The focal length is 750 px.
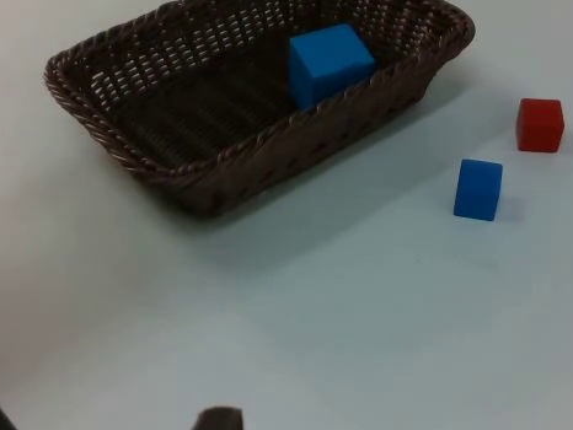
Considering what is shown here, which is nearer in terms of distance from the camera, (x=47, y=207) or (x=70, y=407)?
(x=70, y=407)

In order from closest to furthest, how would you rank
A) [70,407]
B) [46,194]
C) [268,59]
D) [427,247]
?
[70,407] < [427,247] < [46,194] < [268,59]

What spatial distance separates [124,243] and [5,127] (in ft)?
0.575

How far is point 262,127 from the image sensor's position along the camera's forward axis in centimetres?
59.6

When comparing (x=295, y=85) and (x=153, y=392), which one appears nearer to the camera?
(x=153, y=392)

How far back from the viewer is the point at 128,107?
24.04 inches

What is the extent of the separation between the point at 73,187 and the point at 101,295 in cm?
11.2

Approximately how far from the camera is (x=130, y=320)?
0.477 meters

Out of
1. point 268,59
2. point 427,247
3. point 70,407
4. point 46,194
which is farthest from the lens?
point 268,59

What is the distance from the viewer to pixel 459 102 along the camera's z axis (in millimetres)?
631

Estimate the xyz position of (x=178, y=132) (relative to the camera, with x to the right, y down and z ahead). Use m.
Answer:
(-0.085, -0.066, 0.595)

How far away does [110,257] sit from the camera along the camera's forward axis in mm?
515

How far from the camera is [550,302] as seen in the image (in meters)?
0.483

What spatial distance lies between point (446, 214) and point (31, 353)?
0.297 metres

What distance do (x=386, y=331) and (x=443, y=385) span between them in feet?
0.161

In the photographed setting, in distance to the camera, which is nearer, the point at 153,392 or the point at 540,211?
the point at 153,392

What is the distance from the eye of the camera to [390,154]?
23.13 inches

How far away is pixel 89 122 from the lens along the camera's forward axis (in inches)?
20.25

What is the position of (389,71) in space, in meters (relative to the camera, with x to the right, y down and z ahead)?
(0.073, -0.102, 0.542)

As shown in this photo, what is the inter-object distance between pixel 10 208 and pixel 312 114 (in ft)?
0.764

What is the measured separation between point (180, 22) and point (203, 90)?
0.056 meters

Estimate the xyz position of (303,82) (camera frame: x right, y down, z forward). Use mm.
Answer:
(12, -100, 575)

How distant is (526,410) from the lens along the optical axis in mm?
428
